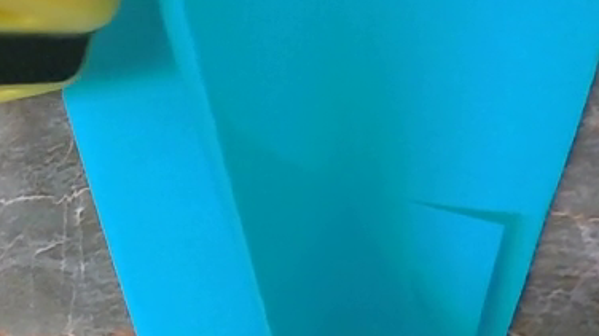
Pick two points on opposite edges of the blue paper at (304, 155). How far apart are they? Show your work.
Real size ≈ 8.6 cm
Edges: (80, 148), (562, 165)
Size in the image = sqrt((562 - 80)^2 + (165 - 148)^2) = 482 px
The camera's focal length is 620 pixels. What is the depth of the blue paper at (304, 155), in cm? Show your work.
Depth = focal length * real size / size in the image = 620 * 8.6 / 482 = 11.1 cm
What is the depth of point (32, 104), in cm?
12.7
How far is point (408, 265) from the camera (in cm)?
9.6
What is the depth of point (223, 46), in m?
0.112
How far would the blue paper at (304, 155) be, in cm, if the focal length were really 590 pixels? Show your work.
Depth = focal length * real size / size in the image = 590 * 8.6 / 482 = 10.5 cm
